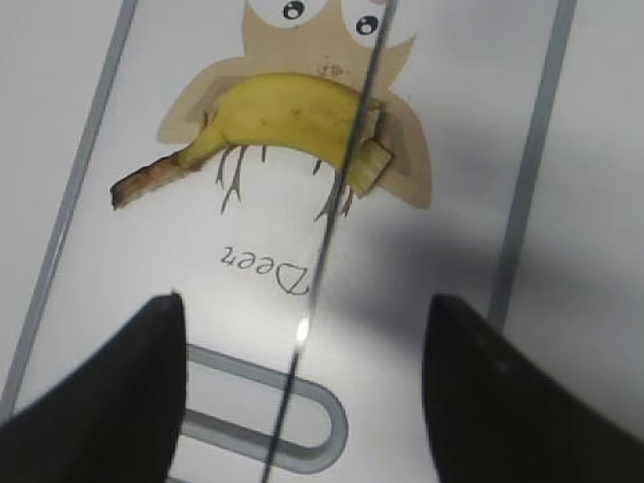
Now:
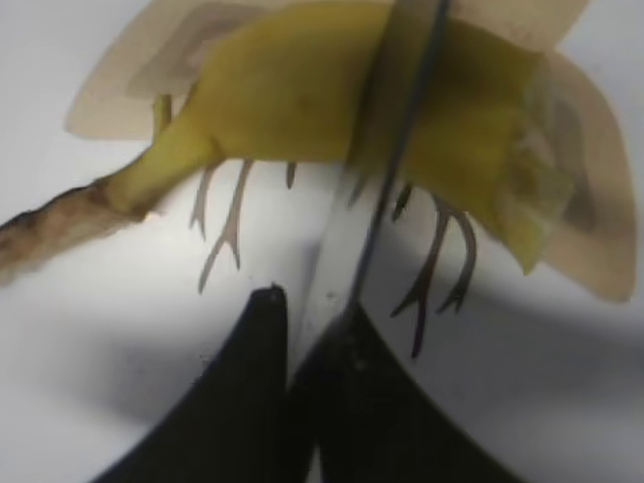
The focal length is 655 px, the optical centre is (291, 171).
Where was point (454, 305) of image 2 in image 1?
[344, 214]
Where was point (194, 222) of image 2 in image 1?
[218, 180]
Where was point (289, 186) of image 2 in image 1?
[263, 162]
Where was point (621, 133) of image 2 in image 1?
[421, 126]
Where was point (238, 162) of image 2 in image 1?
[239, 149]
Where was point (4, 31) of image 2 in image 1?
[128, 94]
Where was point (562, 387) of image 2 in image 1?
[399, 253]
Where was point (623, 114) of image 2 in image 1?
[421, 118]
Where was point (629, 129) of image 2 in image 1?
[425, 124]
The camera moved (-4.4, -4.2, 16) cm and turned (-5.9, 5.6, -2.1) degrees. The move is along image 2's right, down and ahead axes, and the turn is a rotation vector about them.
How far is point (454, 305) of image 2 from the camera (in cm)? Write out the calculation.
Match in image 1: (344, 214)
Lens distortion: small
With the camera's turn undone = (344, 214) rotated by (5.9, -5.6, 2.1) degrees = (279, 147)
Shift in x = 279 - 454 = -175 px
Pixels from centre = 279 - 291 = -12 px
Depth = (focal length * move right - pixels from centre * move ahead) / shift = (655 * (-4.4) - (-12) * 16) / (-175) = (-2882 - (-192)) / (-175) = -2690 / (-175) = 15.4 cm
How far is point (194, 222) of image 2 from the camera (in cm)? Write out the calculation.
Match in image 1: (218, 180)
Lens distortion: small
With the camera's turn undone = (218, 180) rotated by (5.9, -5.6, 2.1) degrees = (153, 108)
Shift in y = 108 - 222 = -114 px
Pixels from centre = 108 - 171 = -63 px
Depth = (focal length * move down - pixels from centre * move ahead) / shift = (655 * (-4.2) - (-63) * 16) / (-114) = (-2751 - (-1008)) / (-114) = -1743 / (-114) = 15.3 cm
